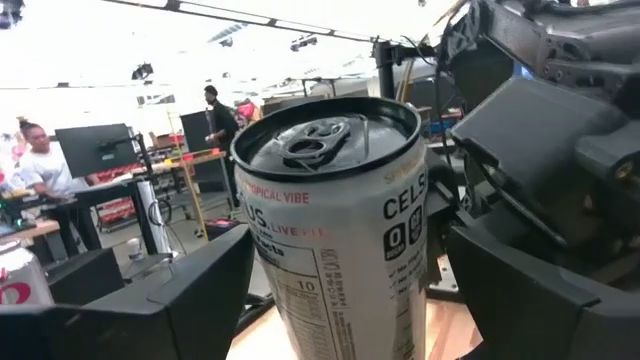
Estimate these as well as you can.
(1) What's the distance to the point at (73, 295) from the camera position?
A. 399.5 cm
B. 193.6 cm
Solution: B.
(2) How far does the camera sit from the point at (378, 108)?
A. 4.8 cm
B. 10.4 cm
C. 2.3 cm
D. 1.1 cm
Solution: B.
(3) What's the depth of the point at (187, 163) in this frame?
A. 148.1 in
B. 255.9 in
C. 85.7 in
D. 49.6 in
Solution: A.
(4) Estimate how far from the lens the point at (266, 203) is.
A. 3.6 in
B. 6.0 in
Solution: A.
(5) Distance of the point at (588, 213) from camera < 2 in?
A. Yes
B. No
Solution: B.
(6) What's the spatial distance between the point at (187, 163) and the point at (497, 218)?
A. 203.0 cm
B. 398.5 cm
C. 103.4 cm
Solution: B.
